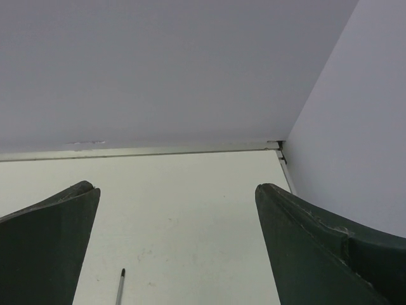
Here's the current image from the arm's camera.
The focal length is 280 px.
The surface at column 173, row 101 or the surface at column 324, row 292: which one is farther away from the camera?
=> The surface at column 173, row 101
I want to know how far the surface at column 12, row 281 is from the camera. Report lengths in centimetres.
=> 7.1 cm
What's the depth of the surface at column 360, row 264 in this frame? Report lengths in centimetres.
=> 6.8 cm
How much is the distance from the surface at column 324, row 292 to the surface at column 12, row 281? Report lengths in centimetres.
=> 8.9 cm
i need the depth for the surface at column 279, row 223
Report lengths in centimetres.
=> 11.9 cm
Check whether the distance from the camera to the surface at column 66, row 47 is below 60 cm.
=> Yes
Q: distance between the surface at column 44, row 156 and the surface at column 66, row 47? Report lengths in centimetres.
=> 29.5 cm
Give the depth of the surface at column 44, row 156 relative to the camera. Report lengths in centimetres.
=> 62.0 cm
